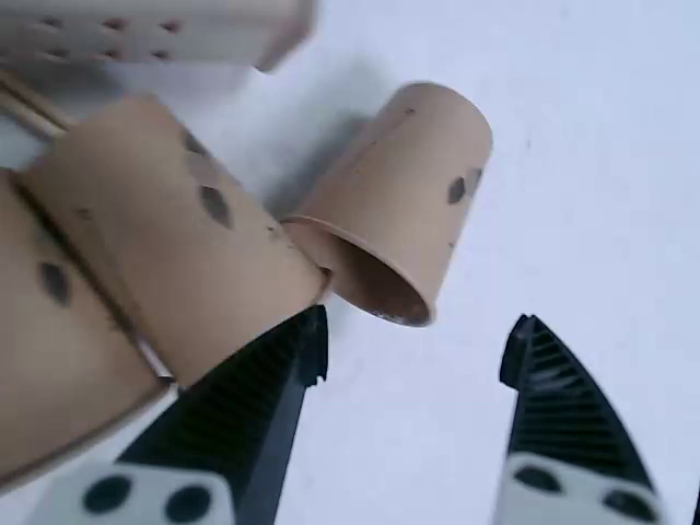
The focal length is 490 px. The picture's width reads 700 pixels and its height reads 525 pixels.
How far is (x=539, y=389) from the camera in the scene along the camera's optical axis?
0.328 feet

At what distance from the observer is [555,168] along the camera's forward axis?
31.0 cm

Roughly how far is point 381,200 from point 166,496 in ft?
0.430

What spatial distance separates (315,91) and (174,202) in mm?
111

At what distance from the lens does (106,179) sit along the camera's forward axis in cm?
15.3

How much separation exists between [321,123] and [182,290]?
12.1 centimetres

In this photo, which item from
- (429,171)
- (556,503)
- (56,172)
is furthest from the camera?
(429,171)

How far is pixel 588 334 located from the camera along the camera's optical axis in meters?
0.330

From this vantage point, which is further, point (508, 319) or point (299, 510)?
point (508, 319)

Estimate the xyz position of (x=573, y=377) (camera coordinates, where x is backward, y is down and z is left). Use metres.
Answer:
(-0.104, 0.024, -0.044)

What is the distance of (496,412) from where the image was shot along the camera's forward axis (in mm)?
300

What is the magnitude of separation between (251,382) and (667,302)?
1.174 ft

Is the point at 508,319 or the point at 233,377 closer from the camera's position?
the point at 233,377

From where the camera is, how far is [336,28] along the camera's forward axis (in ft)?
0.800

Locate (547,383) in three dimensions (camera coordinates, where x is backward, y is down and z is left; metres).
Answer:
(-0.102, 0.025, -0.038)

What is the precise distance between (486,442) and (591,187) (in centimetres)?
17.6

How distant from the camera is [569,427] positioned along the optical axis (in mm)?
90

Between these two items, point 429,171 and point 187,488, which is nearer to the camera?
point 187,488

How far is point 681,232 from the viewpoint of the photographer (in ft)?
1.201

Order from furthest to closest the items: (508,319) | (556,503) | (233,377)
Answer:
(508,319) > (233,377) > (556,503)

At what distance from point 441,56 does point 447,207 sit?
0.382ft

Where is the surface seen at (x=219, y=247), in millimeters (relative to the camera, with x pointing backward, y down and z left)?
(-164, -5, 47)

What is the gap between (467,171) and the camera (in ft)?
0.682
